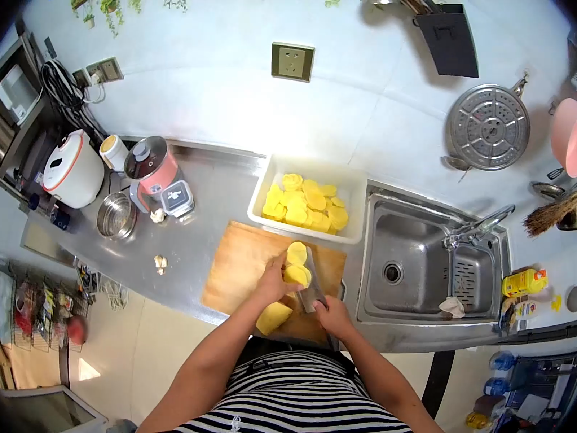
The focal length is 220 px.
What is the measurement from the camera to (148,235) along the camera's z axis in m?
0.623

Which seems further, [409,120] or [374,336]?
[374,336]

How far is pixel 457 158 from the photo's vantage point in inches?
16.97

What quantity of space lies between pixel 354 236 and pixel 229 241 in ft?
1.142

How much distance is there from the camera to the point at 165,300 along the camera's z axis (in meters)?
0.541

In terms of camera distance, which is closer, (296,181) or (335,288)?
(335,288)

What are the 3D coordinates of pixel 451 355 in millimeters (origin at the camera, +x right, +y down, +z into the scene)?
(1301, 1113, 1152)

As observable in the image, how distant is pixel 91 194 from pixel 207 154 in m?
0.506

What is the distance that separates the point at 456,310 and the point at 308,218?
26.44 inches

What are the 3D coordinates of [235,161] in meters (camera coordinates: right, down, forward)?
(-0.183, -0.187, 0.732)

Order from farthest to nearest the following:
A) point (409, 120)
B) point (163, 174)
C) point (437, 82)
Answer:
point (163, 174) > point (409, 120) > point (437, 82)

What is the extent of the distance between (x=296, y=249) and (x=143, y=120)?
29.80 inches

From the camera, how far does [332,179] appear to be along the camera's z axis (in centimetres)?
70.6

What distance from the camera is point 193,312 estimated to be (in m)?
0.546

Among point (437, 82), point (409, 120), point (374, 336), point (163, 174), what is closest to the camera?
point (437, 82)

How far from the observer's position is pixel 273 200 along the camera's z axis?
0.664 metres

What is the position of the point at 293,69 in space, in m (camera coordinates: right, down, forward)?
(0.009, -0.304, 0.388)

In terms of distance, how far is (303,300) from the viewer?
21.07 inches

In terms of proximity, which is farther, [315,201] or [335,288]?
[315,201]

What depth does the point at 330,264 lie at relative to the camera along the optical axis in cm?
60.1

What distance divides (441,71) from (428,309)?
0.865 m

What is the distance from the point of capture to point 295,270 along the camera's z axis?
1.820ft

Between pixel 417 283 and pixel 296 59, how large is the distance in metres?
0.914
